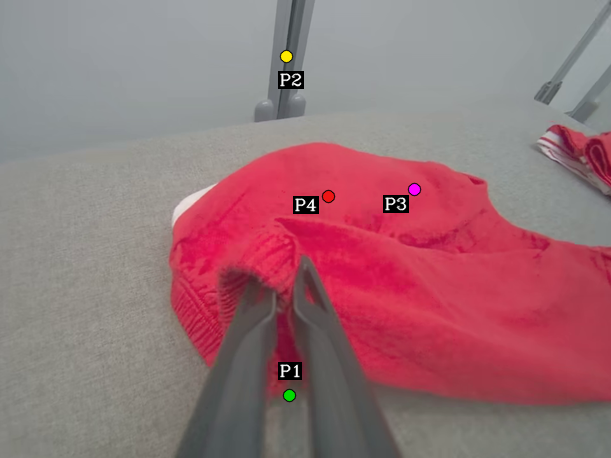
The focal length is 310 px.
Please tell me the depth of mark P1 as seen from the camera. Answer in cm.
14.5
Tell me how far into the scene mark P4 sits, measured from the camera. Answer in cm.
20.0
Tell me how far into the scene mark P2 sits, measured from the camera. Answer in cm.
59.1
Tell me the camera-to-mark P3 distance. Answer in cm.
22.5
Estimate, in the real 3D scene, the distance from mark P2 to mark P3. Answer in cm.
48.2
